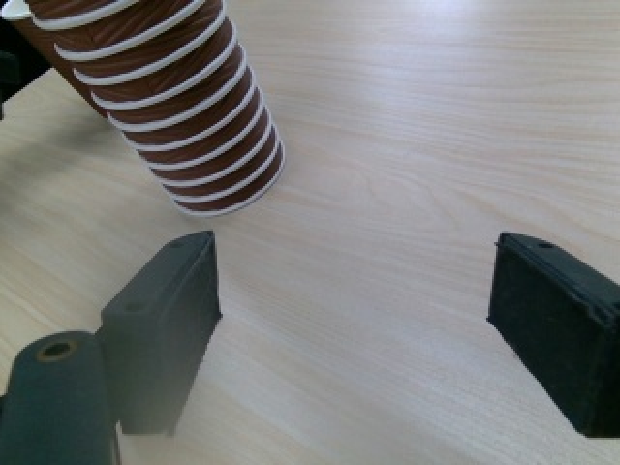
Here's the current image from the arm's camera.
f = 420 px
Comparing the point at column 181, row 274 and the point at column 132, row 115, the smaller distance from the camera belongs to the point at column 181, row 274.
In camera coordinates, the point at column 504, row 51 has a depth of 301 mm.
The depth of the point at column 469, row 343 is 181 mm.
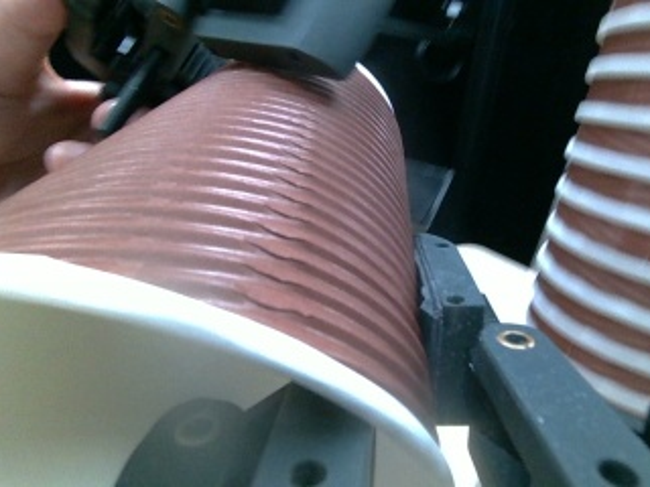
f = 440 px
Comparing the point at column 372, row 319 and the point at column 279, row 128, the smaller distance from the camera belongs to the point at column 372, row 319.
In camera coordinates, the point at column 401, row 364 has a depth of 61 mm.
The depth of the point at column 456, row 289 is 79 mm.
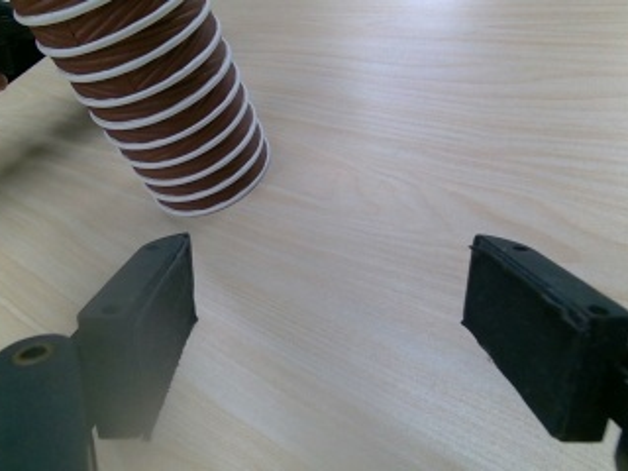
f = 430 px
Comparing the point at column 65, row 101 and the point at column 485, row 201, the smaller distance from the camera belongs to the point at column 485, row 201.
In camera coordinates, the point at column 0, row 367 has a depth of 58 mm.
The depth of the point at column 234, row 397 is 191 mm.
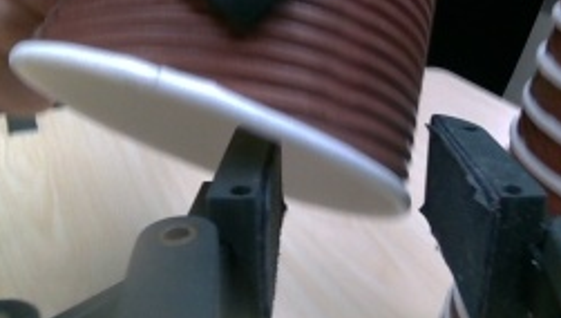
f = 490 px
Comparing the point at column 443, row 128 and the point at column 385, row 225, the smaller distance from the camera belongs to the point at column 443, row 128.
In camera coordinates, the point at column 557, row 162 has a depth of 136 mm.
The depth of the point at column 542, row 290 is 75 mm.
